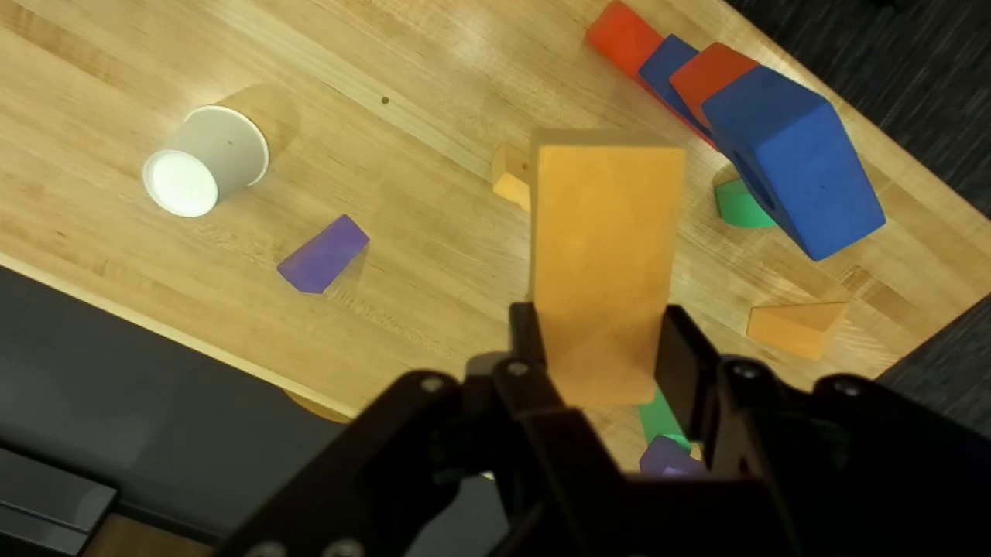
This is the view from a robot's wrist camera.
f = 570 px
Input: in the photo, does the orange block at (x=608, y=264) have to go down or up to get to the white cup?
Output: up
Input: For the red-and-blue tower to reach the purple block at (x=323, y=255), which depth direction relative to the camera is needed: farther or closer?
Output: farther
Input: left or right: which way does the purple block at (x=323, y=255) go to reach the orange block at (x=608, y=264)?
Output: right
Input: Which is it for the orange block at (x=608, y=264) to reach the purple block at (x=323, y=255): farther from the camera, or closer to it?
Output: farther
